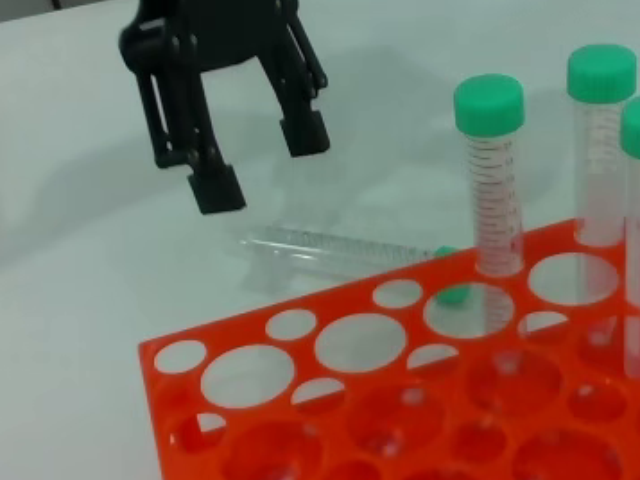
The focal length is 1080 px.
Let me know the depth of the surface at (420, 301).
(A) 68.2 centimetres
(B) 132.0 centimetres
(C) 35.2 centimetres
C
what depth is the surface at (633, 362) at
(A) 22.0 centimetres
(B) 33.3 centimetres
B
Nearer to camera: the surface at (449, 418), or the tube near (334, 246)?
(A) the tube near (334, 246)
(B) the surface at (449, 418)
B
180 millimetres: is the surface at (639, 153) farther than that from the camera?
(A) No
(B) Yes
B
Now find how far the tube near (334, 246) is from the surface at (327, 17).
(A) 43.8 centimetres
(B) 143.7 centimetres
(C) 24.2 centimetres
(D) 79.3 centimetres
C
